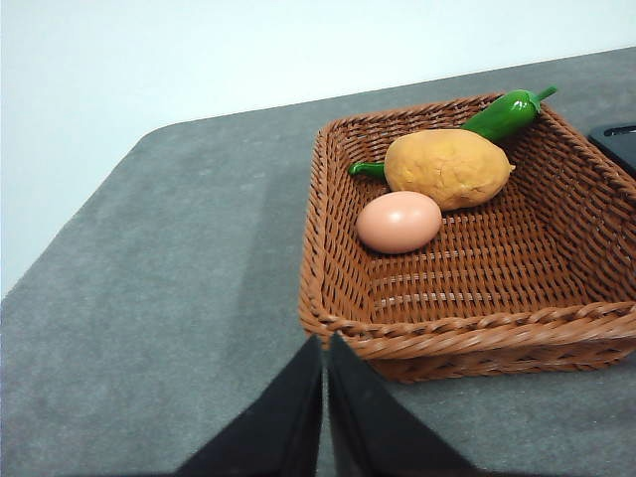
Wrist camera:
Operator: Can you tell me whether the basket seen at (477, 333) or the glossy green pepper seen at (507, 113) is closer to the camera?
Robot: The basket is in front.
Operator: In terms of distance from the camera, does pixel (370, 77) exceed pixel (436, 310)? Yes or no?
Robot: yes
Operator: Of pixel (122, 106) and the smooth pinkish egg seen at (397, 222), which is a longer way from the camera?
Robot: Pixel (122, 106) sits farther back.
